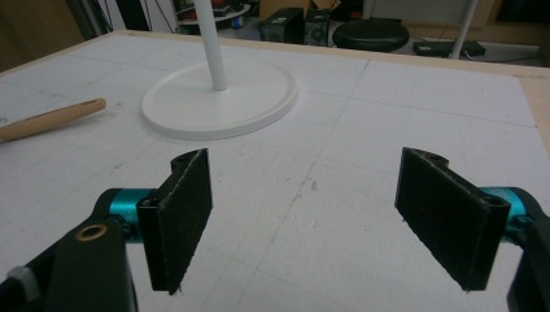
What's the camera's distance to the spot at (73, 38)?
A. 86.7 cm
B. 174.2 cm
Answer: B. 174.2 cm
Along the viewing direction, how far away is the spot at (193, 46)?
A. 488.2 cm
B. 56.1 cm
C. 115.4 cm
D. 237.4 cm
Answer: B. 56.1 cm
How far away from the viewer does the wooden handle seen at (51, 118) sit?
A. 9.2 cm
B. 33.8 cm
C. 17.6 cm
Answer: B. 33.8 cm
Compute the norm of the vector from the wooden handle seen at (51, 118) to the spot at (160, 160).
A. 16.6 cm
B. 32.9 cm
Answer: A. 16.6 cm
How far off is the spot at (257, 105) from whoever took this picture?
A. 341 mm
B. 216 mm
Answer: A. 341 mm
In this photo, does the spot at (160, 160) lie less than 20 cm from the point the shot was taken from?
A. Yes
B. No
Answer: B. No
